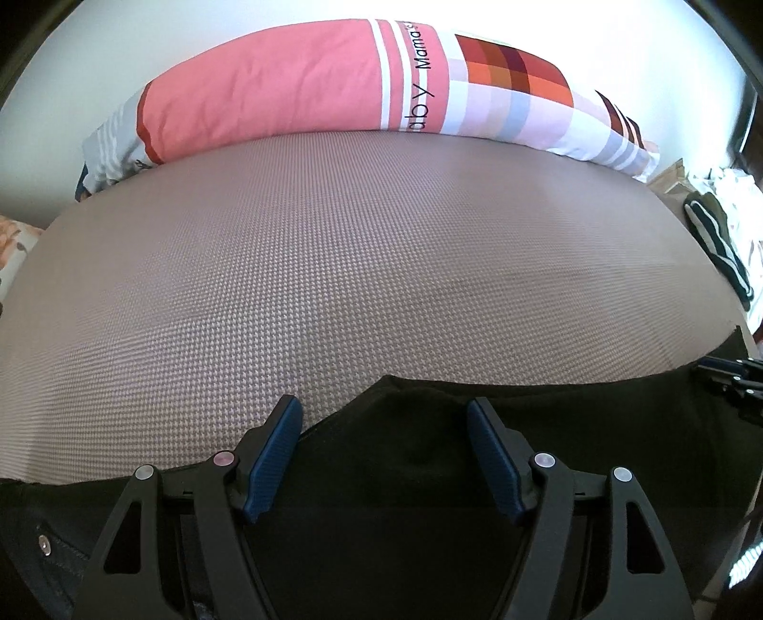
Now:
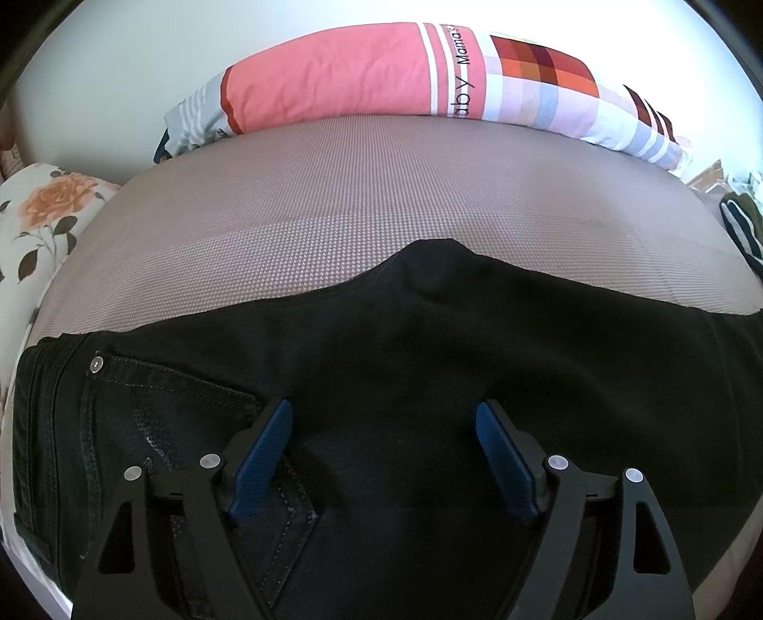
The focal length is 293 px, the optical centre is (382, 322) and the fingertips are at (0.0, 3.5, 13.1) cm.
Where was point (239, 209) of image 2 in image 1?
[147, 283]
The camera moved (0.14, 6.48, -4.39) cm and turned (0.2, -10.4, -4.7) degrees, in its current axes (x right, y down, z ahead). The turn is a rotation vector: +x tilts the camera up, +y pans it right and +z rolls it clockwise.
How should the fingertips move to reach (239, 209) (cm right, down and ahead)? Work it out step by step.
Match in image 1: (147, 283)
Lens distortion: too large to triangulate
Depth by eye ≈ 21.8 cm
Right of the camera ≈ -12.4 cm
Down from the camera ≈ -9.7 cm
From the fingertips = (right, down, depth) - fingertips = (-12.4, -9.7, 21.8) - (0.0, 3.5, 13.1) = (-12.4, -13.2, 8.7) cm
Between the fingers? no
